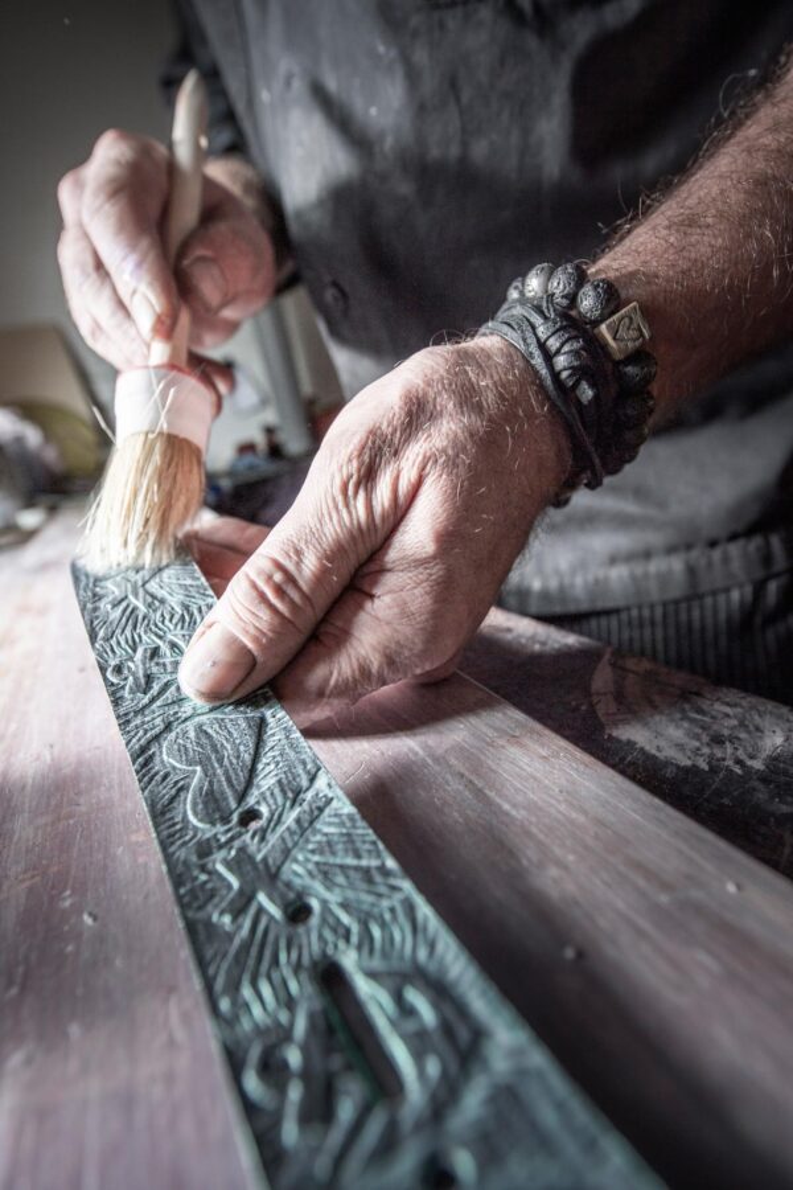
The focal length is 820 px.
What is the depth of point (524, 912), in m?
0.187
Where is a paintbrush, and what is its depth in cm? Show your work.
Location: (161, 396)
Endpoints: (138, 562), (201, 78)
Apparent span = √((201 − 138)² + (562 − 78)²) = 488 px
True span ≈ 20.5 cm
Distance from the camera = focal length × true span ÷ apparent span = 820 × 20.5 ÷ 488 = 34.4 cm
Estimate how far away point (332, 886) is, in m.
0.183
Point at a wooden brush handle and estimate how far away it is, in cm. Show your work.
Location: (184, 197)
Endpoints: (171, 361), (194, 70)
Apparent span = √((194 − 171)² + (361 − 70)²) = 292 px
True span ≈ 14.9 cm
Distance from the camera = focal length × true span ÷ apparent span = 820 × 14.9 ÷ 292 = 41.8 cm
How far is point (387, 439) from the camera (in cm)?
25.5
